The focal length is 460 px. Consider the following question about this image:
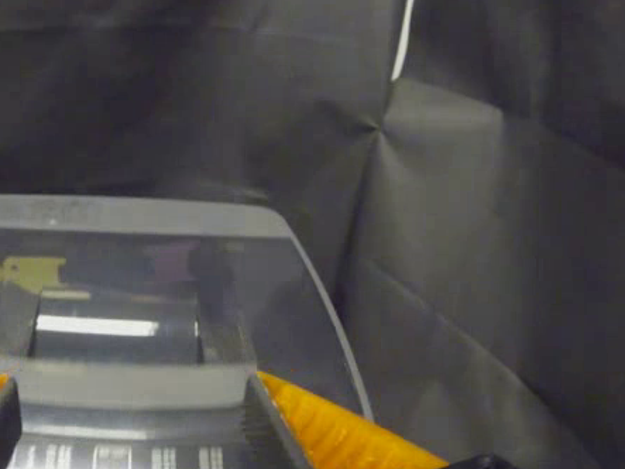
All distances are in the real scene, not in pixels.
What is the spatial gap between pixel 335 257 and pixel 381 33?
1.582 feet

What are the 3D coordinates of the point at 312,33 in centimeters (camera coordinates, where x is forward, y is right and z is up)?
(73.4, 2.5, 39.7)

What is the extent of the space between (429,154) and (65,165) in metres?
0.662

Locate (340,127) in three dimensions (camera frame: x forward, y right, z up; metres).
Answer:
(0.807, 0.059, 0.215)

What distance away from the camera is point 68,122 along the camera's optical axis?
2.318 feet

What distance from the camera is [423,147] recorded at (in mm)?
729

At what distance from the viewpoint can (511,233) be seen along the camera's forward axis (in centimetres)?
62.3

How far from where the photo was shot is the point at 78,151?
0.752m

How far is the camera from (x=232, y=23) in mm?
716

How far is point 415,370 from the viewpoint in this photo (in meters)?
0.735

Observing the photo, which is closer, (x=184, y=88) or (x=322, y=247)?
(x=184, y=88)

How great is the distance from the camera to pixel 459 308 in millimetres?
688

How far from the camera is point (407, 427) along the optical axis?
28.76 inches

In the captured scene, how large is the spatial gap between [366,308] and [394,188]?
0.246 metres

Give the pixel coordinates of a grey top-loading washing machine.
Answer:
(110, 230)

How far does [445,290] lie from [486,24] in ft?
1.526
